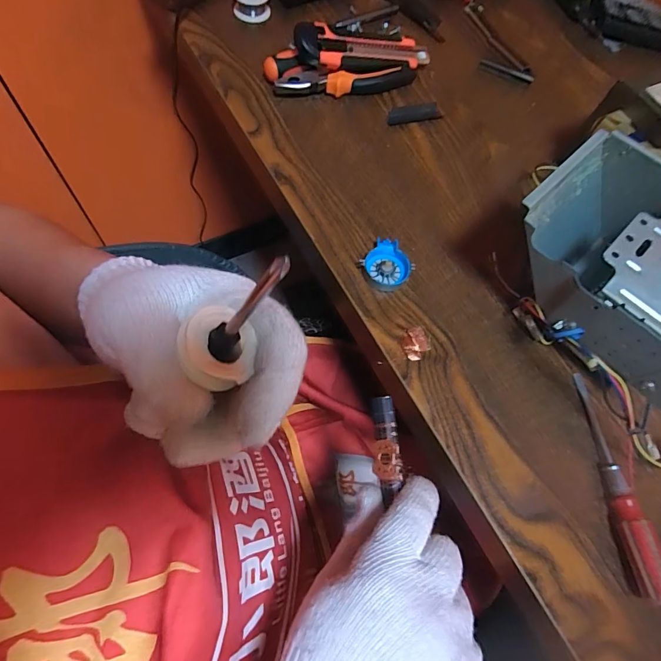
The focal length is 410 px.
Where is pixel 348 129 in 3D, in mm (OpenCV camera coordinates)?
(19, -210, 428)

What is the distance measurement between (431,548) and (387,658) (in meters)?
0.06

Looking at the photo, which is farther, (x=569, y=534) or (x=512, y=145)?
(x=512, y=145)

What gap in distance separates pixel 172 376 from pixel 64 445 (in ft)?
0.31

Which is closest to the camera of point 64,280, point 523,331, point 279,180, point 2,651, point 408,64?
point 2,651

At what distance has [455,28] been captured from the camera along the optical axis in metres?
0.50

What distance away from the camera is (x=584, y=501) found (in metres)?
0.29

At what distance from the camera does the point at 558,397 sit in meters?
0.33

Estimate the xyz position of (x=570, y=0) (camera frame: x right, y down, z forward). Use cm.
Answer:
(31.0, -42.6, 53.0)

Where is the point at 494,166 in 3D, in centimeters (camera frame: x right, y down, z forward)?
(16.9, -17.0, 42.4)

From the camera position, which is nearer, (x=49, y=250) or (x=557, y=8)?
(x=49, y=250)

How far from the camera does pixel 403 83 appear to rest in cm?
45.4

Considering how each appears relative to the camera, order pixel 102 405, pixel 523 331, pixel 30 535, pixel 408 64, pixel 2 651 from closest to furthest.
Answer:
pixel 2 651, pixel 30 535, pixel 102 405, pixel 523 331, pixel 408 64

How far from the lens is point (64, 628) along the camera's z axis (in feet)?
0.62

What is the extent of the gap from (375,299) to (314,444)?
0.18m

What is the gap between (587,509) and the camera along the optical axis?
0.956 feet

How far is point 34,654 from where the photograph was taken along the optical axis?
178mm

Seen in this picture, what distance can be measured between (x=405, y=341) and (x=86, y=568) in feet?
0.81

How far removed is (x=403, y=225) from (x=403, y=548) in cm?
27.3

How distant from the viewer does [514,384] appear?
0.33m

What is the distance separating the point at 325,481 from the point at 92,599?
0.26 metres

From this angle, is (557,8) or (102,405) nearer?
(102,405)

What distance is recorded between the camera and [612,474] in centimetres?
29.3
